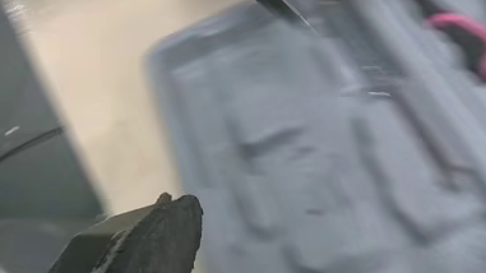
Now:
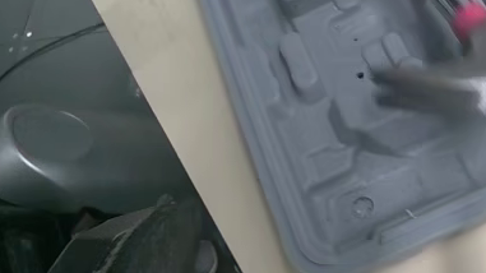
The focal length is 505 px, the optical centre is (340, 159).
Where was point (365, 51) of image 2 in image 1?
[319, 190]
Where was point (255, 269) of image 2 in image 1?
out of view
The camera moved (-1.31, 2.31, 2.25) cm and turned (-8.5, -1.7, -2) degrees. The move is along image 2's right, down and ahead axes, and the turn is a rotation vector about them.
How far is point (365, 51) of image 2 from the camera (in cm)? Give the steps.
In image 1: (319, 190)
Lens distortion: small
Corrected for the turn = (319, 190) rotated by (8.5, 1.7, 2) degrees = (334, 114)
Shift in y = 114 - 51 = 63 px
Pixels from centre = 114 - 159 = -45 px
Depth = (focal length * move down - pixels from centre * move ahead) / shift = (505 * 2.31 - (-45) * 2.25) / 63 = (1166.55 - (-101.25)) / 63 = 1267.8 / 63 = 20.1 cm
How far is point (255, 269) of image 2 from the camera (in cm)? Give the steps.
In image 1: out of view, so can't triangulate
Depth ≈ 19.2 cm
